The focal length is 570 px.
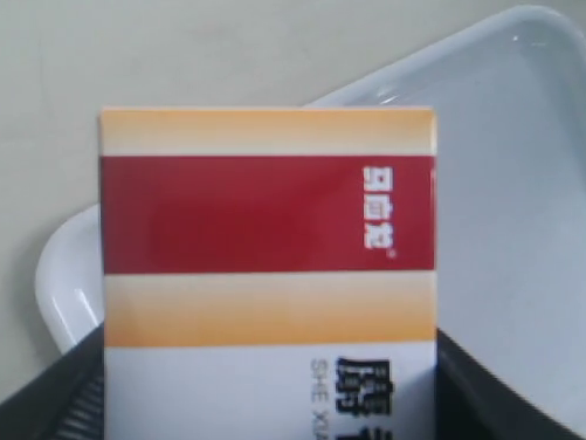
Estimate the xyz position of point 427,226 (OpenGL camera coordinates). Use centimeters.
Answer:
(2.3, -0.1, -10.1)

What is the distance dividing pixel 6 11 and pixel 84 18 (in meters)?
0.03

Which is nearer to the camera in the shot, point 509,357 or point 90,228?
point 90,228

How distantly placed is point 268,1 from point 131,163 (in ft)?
0.58

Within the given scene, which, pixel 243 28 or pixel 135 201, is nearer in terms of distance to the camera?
pixel 135 201

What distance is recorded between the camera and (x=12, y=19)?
0.23m

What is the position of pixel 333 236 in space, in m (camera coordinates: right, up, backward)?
(0.007, -0.003, -0.099)

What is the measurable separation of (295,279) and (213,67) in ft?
0.56

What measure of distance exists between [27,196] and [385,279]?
0.614 feet

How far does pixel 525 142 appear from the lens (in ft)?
0.89

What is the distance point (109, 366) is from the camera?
3.71 inches

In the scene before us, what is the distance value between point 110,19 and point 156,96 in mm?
36

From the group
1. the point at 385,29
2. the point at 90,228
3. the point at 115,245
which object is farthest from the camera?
the point at 385,29

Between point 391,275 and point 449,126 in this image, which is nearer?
point 391,275

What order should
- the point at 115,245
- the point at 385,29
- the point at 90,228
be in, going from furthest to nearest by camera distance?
the point at 385,29 > the point at 90,228 > the point at 115,245

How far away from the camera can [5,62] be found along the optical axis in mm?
232

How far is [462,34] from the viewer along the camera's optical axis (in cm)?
25.8

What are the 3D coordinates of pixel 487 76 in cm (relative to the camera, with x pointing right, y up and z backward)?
(8.8, 6.5, -26.6)

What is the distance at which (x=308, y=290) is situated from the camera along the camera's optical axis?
99mm

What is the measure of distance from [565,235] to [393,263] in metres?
0.21

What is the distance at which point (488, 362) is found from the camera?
0.28 m

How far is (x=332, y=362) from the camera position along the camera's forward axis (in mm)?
99

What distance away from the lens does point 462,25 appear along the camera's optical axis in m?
0.26
